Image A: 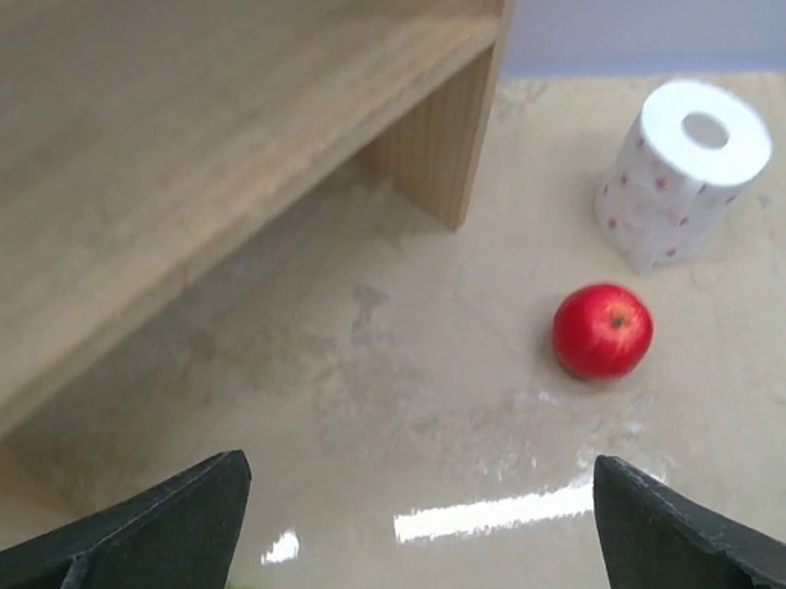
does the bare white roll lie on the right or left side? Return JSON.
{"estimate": "right"}
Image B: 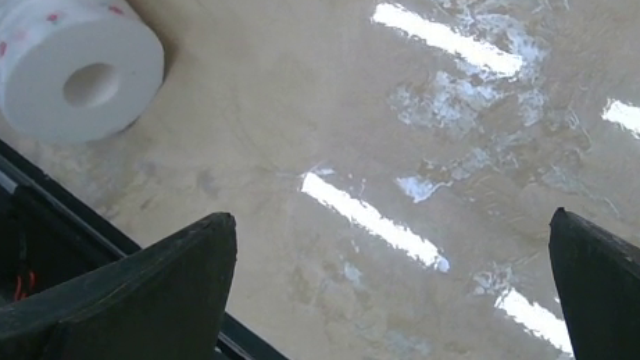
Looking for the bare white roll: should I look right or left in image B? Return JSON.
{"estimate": "left"}
